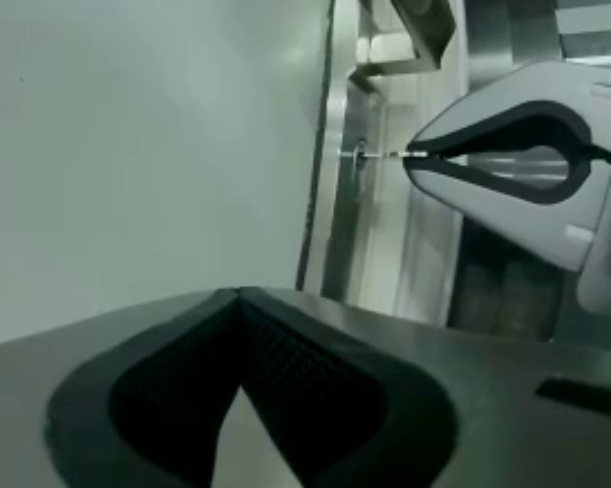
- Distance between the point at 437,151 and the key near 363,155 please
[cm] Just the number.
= 5.0
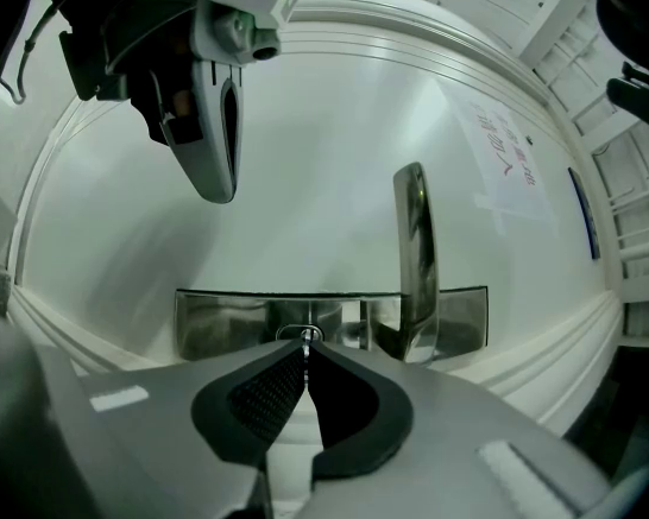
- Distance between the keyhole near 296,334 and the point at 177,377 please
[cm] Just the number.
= 9.5
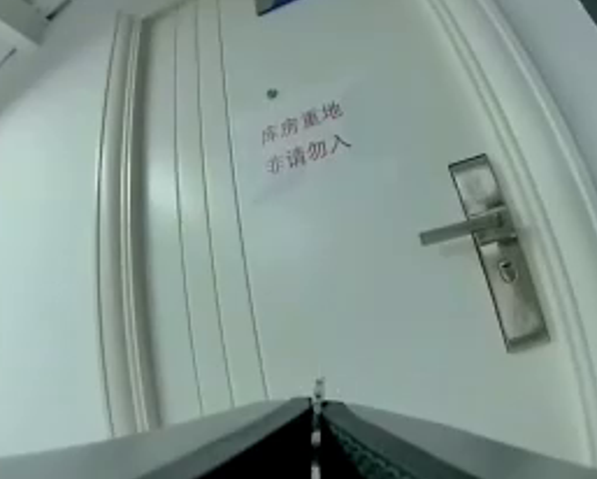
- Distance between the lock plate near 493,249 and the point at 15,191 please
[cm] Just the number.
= 152.7
